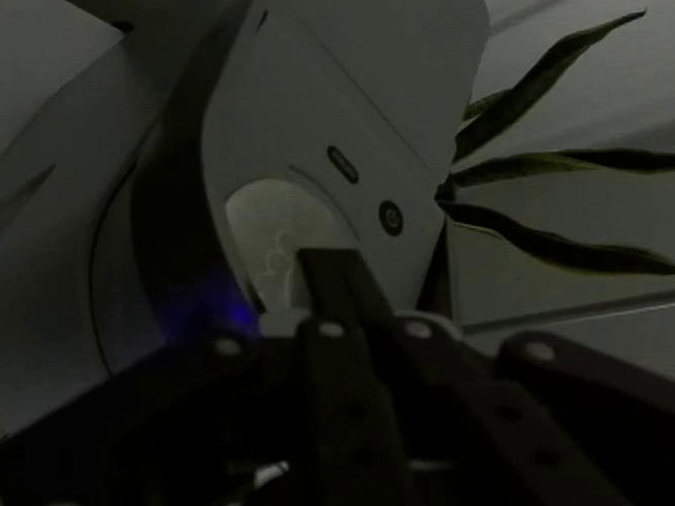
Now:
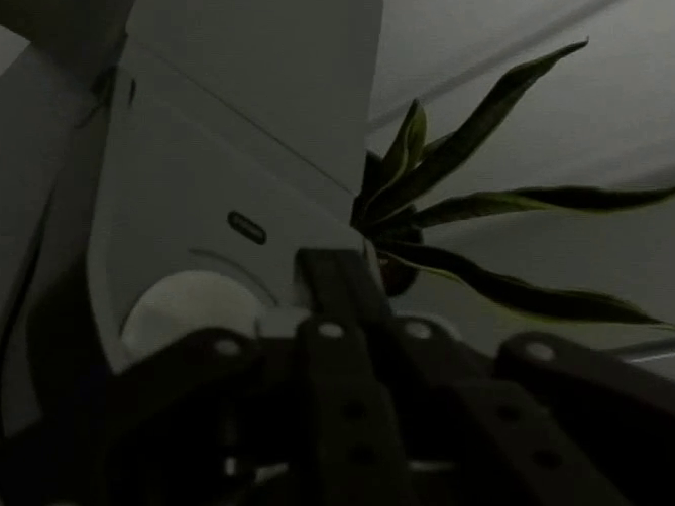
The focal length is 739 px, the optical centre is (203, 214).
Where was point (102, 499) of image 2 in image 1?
on the gripper
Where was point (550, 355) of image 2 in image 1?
on the gripper
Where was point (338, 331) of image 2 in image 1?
on the gripper
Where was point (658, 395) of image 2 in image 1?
on the gripper
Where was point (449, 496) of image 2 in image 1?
on the gripper
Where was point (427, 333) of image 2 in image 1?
on the gripper
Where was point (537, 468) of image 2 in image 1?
on the gripper
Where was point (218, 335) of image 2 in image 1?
on the gripper
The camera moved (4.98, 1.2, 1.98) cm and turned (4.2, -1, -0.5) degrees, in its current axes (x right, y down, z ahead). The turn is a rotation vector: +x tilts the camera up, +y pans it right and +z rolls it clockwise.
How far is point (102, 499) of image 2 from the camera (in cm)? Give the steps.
In image 1: it moves with the camera, so can't triangulate
Depth ≈ 8.9 cm
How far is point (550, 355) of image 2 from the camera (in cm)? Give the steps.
In image 1: it moves with the camera, so can't triangulate
Depth ≈ 11.9 cm
